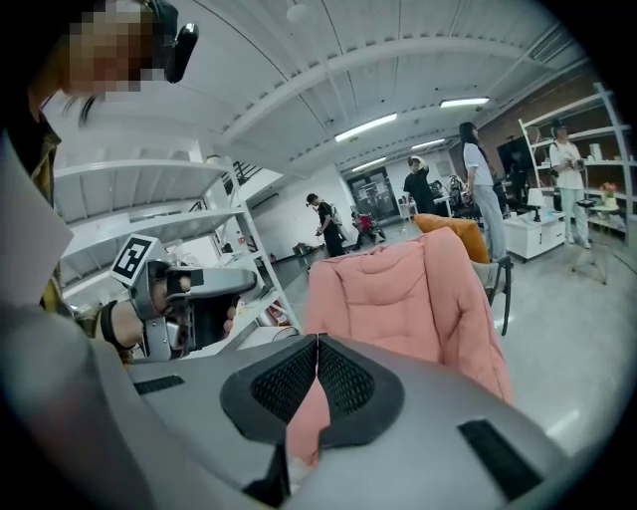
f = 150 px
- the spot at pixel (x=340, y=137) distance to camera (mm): 2360
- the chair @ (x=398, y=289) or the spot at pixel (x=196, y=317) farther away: chair @ (x=398, y=289)
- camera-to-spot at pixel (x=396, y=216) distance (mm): 5132
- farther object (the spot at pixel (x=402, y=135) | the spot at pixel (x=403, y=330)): spot at pixel (x=402, y=135)
